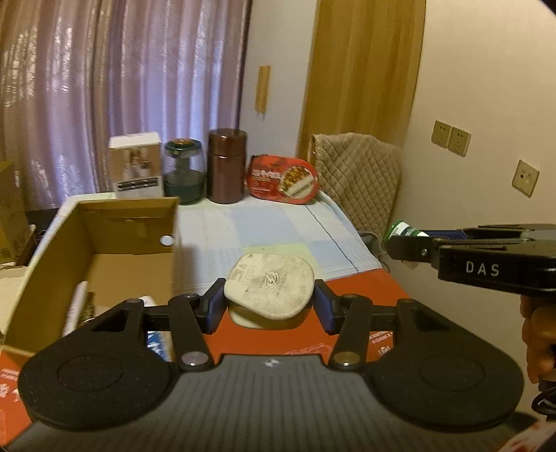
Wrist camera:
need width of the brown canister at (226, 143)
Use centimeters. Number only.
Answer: 10.3
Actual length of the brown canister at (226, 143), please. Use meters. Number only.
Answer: 0.209
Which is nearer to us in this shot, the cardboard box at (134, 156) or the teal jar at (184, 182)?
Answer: cardboard box
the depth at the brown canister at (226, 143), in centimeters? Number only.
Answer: 64.3
